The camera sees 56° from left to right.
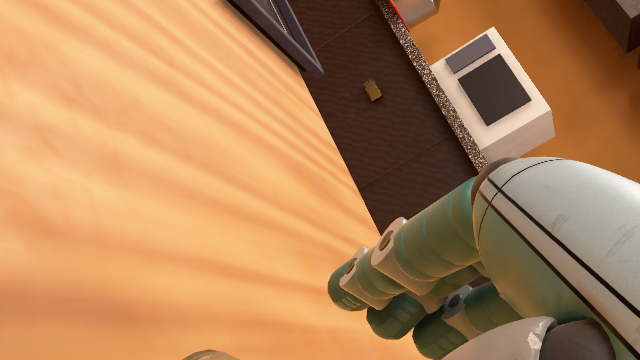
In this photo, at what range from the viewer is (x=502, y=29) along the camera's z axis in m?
3.926

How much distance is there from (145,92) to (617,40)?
3643 mm

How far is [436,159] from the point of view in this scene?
2.954 meters

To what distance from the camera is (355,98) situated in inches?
126.71

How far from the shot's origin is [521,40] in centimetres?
385.7

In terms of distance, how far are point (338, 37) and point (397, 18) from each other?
0.375 metres

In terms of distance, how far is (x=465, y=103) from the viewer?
311.0 centimetres

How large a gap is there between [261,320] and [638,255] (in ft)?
1.102

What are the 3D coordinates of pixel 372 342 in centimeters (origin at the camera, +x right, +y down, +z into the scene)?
(5.1, 15.7, 57.6)

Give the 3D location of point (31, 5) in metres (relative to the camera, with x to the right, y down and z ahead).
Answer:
(-0.172, -0.104, 0.355)

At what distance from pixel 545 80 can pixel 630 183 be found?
12.863ft

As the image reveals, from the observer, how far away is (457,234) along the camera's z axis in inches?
6.14

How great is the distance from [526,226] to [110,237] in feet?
0.793

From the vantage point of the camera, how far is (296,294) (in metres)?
0.475

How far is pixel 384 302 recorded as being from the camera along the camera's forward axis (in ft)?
0.703

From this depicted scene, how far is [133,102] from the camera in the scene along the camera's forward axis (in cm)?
40.4

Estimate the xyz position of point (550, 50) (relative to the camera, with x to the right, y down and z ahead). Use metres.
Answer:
(1.455, -0.818, 3.765)

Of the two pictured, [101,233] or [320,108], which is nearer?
[101,233]

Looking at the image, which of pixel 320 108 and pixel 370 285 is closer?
pixel 370 285

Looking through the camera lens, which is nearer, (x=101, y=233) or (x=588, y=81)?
(x=101, y=233)

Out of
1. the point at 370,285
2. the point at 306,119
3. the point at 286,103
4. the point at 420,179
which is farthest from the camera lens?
the point at 420,179

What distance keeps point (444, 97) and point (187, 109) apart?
8.449ft

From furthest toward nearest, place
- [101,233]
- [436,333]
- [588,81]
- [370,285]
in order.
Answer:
[588,81] → [101,233] → [436,333] → [370,285]
